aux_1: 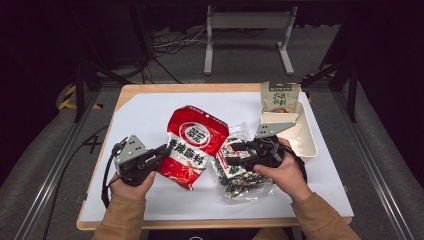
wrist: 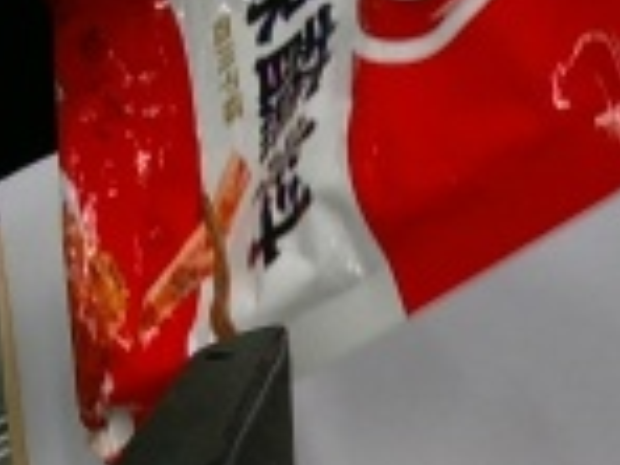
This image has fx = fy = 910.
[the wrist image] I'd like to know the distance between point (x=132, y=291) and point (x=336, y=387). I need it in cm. 10.9 cm
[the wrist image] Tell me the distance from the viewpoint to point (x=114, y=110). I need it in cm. 23.6 cm
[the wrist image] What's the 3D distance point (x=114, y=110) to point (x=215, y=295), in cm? 6.7 cm
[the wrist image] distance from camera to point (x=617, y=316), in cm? 28.8 cm
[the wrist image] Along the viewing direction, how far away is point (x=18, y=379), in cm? 37.8 cm
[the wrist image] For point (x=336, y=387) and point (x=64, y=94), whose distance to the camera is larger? point (x=336, y=387)
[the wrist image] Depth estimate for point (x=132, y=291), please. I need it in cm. 22.0 cm
